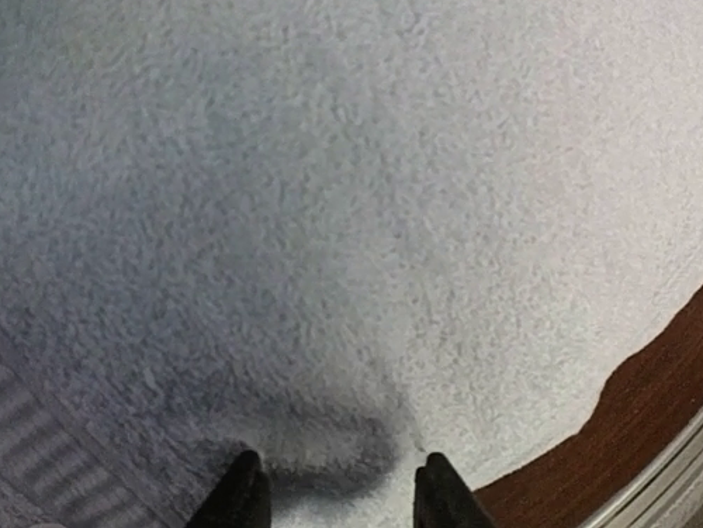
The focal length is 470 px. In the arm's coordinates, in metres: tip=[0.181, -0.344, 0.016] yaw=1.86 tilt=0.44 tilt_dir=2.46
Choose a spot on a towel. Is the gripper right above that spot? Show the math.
Towel: pixel (329, 176)
Going straight down, the gripper lands at: (330, 457)
Error right in the picture: about -0.002 m
Error up in the picture: about 0.063 m
Picture right, in the arm's axes = (cos(yaw), sin(yaw)) = (cos(1.86), sin(1.86)) = (-0.285, 0.958)
Picture up, in the arm's axes = (-sin(yaw), cos(yaw)) = (-0.958, -0.285)
Move = error right * picture right + error up * picture up = -0.002 * (-0.285, 0.958) + 0.063 * (-0.958, -0.285) = (-0.060, -0.020) m
Goal = tip + move = (0.181, -0.344) + (-0.060, -0.020) = (0.121, -0.364) m
Distance to move = sqrt((-0.060)^2 + (-0.020)^2) = 0.063 m
Lined up (within 0.02 m)? 0.063 >= 0.02, so no
